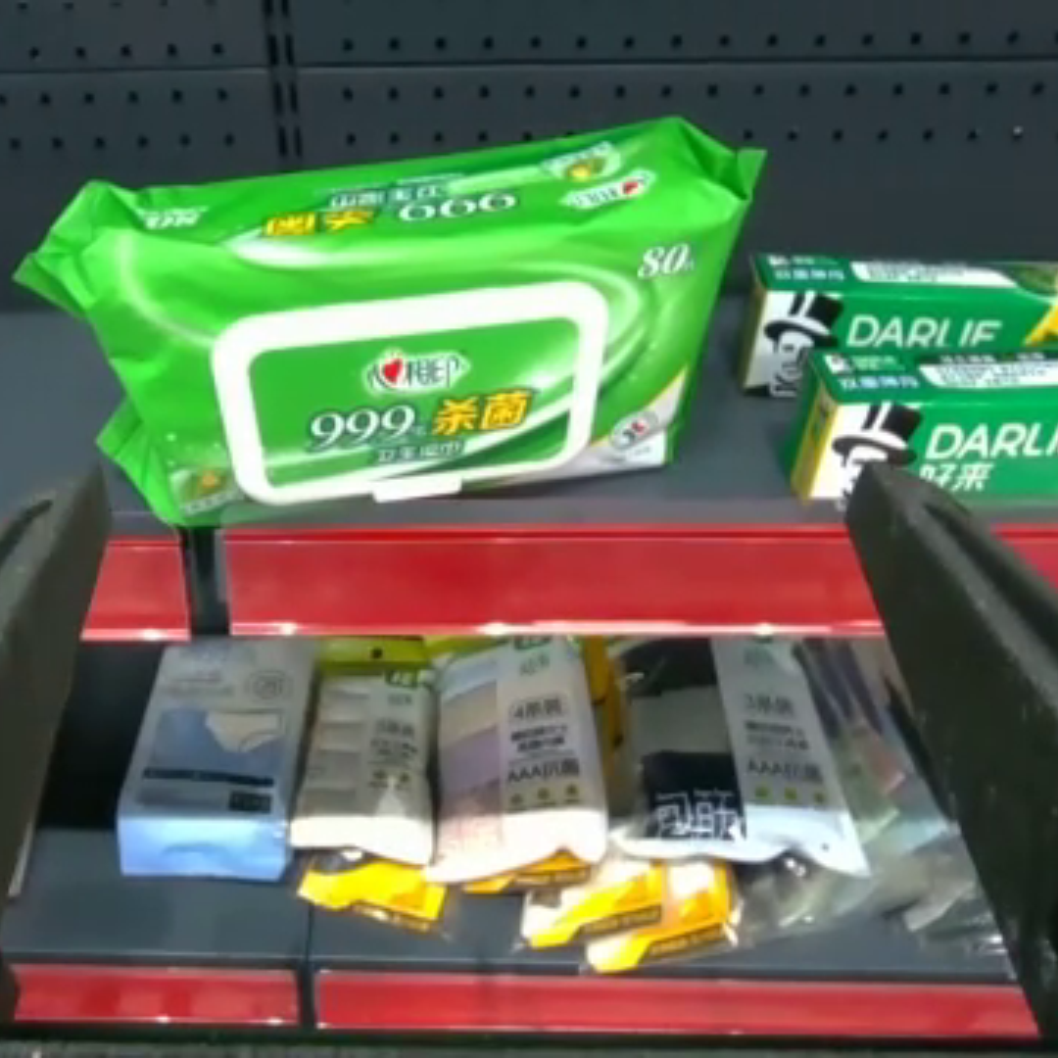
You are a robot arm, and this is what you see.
### How far should the jaws open to grab the green wipes pack located at (407, 327)? (in metres)
around 0.110 m

### how long is the green wipes pack located at (407, 327) actually, not in the image
(in metres)
around 0.188 m

